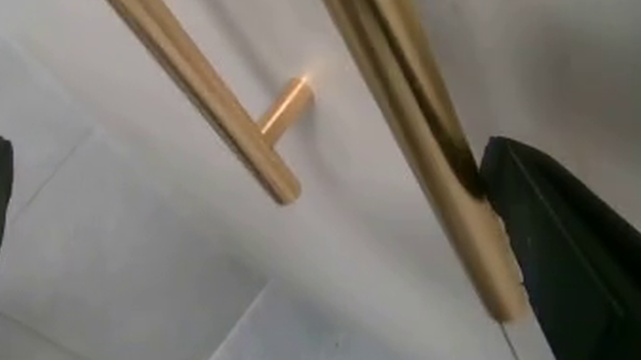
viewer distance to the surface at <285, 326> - 82 cm
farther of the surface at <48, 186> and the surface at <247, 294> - The surface at <247, 294>
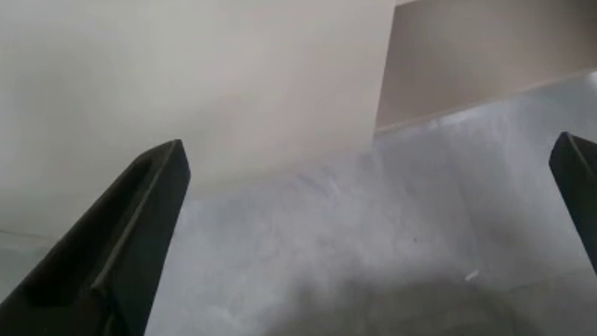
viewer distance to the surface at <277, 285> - 67 cm
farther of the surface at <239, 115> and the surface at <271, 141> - The surface at <271, 141>
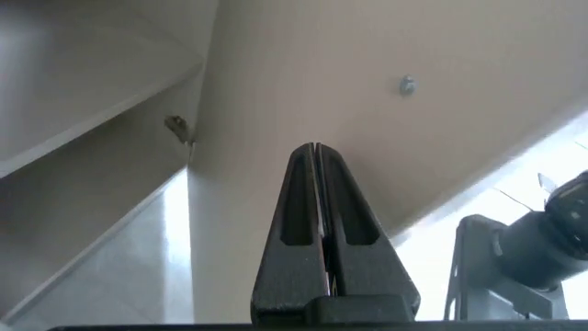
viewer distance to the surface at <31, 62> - 34 cm
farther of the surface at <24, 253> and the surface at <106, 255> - The surface at <106, 255>
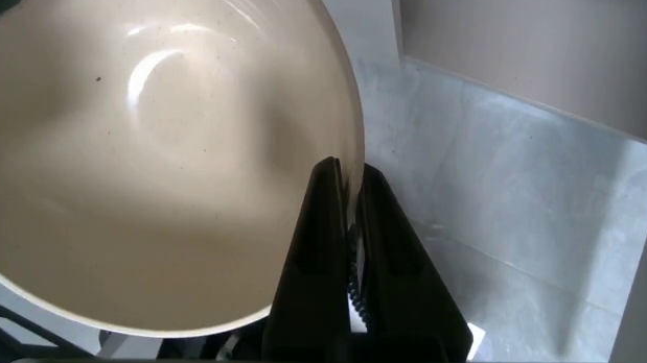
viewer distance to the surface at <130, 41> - 15 cm
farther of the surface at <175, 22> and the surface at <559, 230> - The surface at <559, 230>
